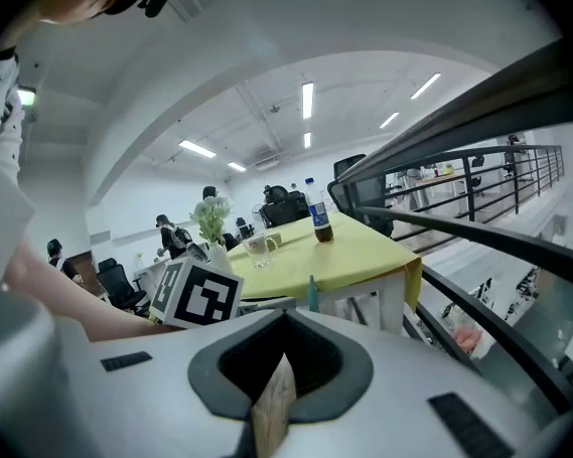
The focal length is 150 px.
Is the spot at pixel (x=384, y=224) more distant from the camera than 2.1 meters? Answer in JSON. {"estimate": false}
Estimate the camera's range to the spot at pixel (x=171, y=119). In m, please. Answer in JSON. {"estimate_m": 1.13}
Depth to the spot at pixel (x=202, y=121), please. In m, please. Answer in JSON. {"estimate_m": 2.86}
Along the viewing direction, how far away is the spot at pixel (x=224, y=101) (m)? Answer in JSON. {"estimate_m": 2.57}
